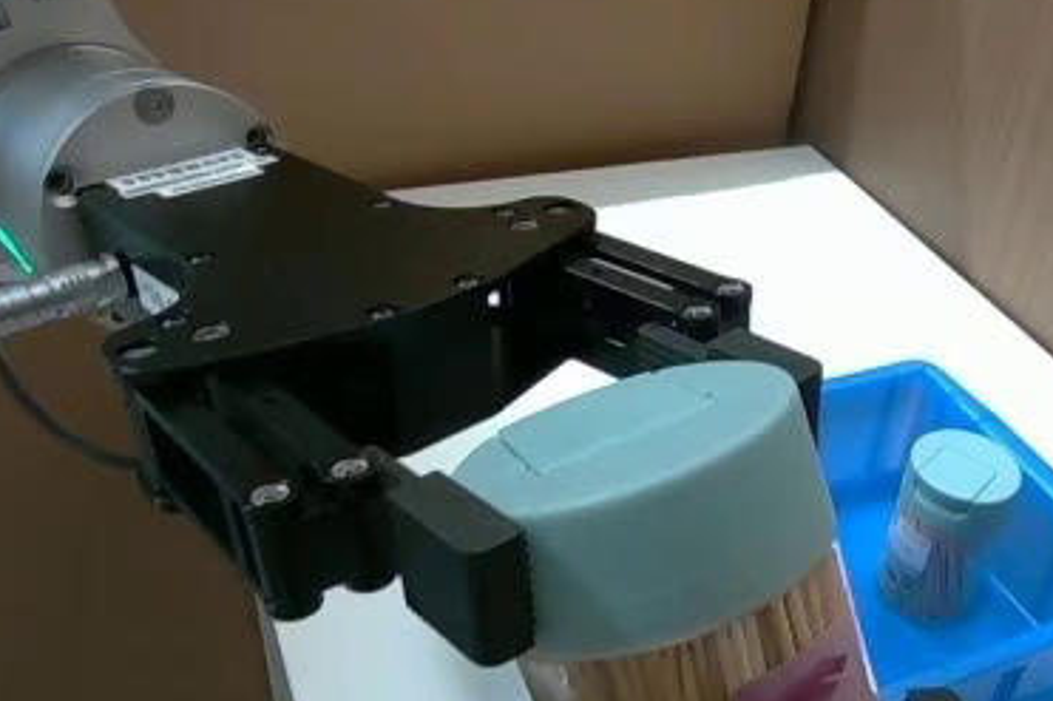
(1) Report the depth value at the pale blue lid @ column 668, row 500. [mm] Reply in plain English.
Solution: Approximately 130 millimetres.
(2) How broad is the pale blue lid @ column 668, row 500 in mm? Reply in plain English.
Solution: About 37 millimetres across.
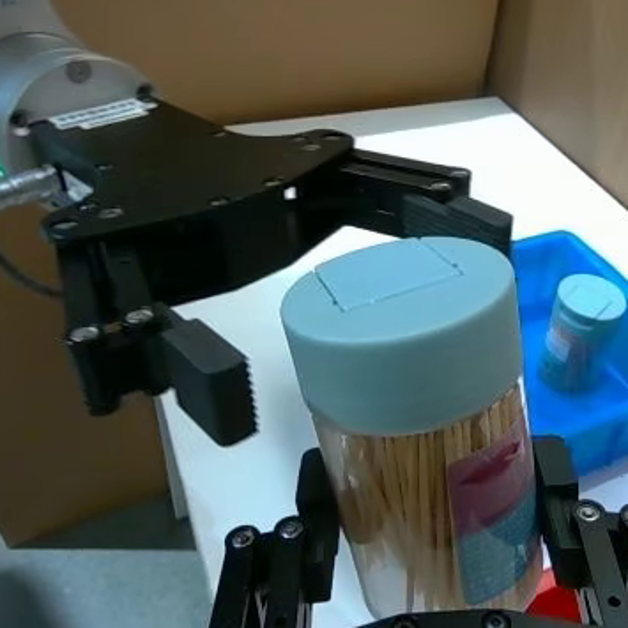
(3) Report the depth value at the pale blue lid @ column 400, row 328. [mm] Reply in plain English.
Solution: Approximately 123 millimetres.
